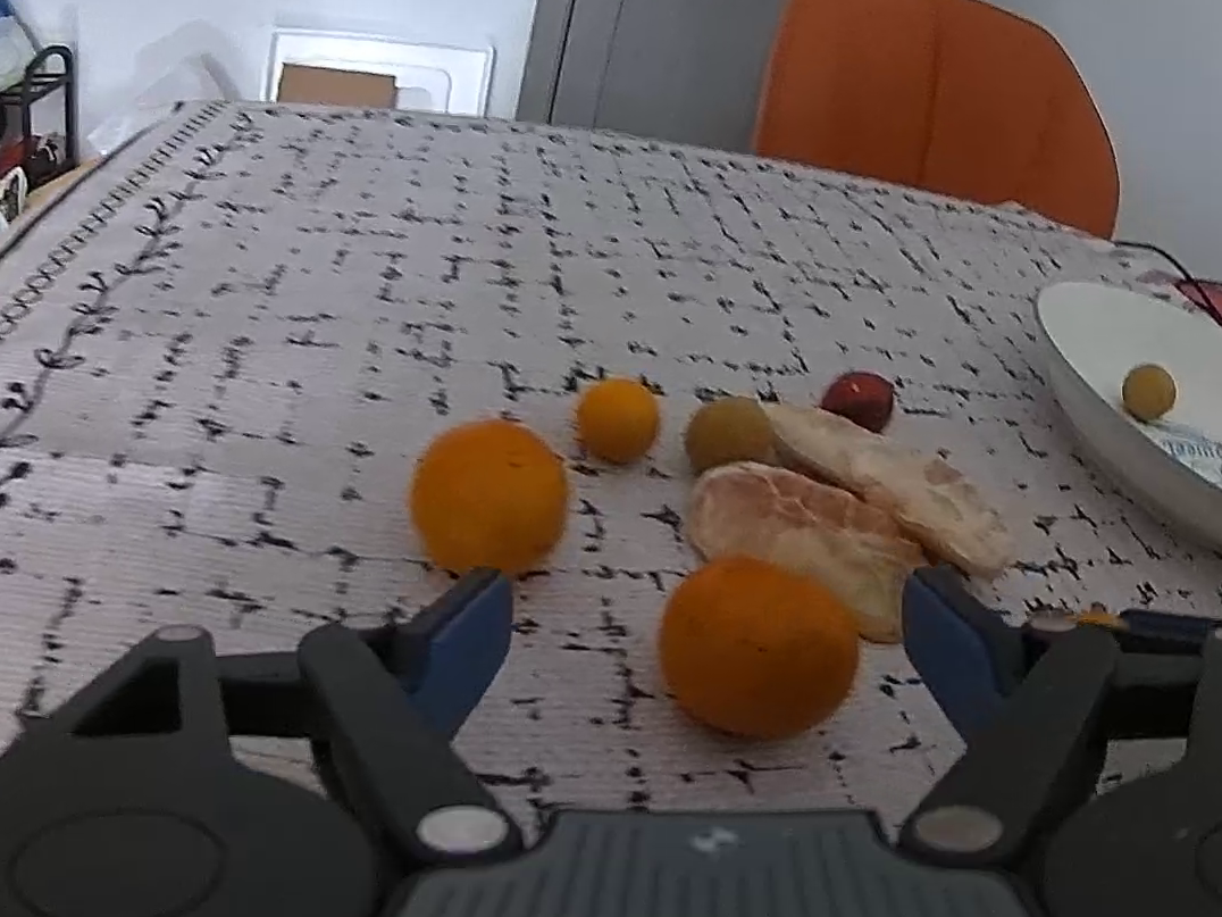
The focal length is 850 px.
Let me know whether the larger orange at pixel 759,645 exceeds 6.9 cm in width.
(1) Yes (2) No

(2) No

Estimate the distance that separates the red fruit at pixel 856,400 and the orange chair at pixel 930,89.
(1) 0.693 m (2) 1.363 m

(1) 0.693 m

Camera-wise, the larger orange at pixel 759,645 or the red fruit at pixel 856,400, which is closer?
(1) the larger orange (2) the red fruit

(1) the larger orange

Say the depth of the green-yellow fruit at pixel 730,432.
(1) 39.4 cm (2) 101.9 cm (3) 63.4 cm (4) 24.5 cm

(4) 24.5 cm

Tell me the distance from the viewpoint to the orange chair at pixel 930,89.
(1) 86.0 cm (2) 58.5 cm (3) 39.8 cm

(1) 86.0 cm

